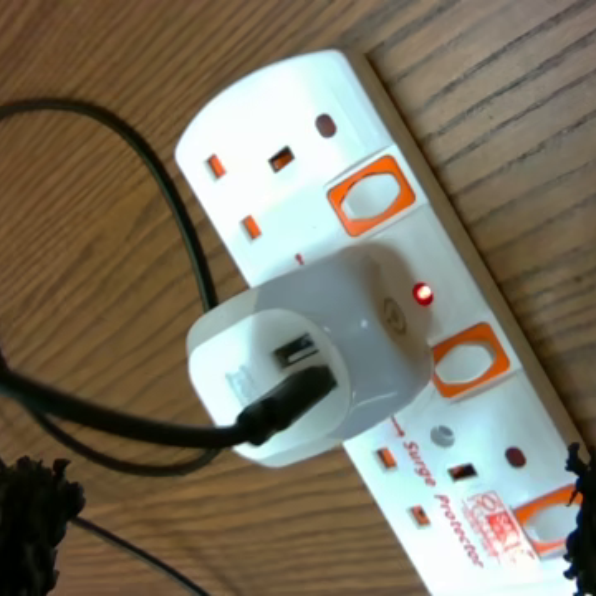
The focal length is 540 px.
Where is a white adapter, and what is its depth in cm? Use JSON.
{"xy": [328, 317], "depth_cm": 12.9}
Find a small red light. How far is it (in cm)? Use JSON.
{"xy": [421, 290], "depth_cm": 15.3}
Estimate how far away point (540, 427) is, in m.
0.152
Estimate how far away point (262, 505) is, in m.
0.245
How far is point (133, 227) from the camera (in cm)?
22.8
